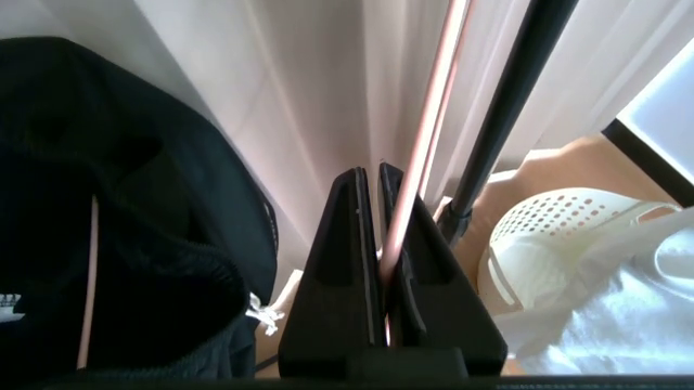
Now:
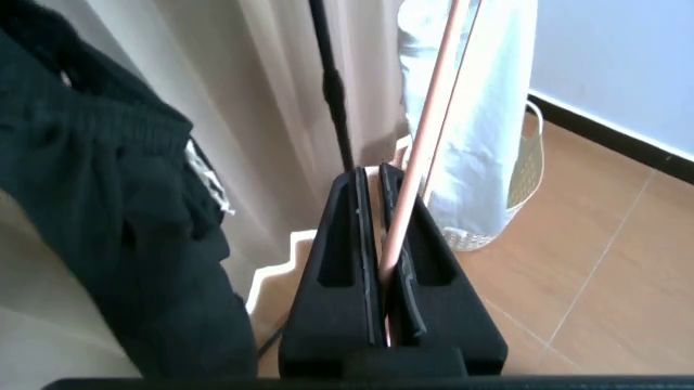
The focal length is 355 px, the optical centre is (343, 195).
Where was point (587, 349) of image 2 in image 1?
out of view
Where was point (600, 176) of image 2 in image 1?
out of view
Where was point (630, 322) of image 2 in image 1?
out of view
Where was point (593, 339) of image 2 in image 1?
out of view
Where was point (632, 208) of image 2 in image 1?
out of view
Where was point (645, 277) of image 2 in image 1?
out of view
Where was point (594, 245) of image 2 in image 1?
out of view
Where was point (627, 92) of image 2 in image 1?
out of view
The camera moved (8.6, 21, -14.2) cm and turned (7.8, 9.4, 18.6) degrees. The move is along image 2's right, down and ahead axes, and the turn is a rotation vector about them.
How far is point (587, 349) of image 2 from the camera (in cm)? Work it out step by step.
Match in image 1: out of view, so can't triangulate
Estimated depth ≈ 102.0 cm
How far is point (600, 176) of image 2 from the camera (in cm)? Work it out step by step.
Match in image 1: out of view, so can't triangulate
Estimated depth ≈ 135.3 cm
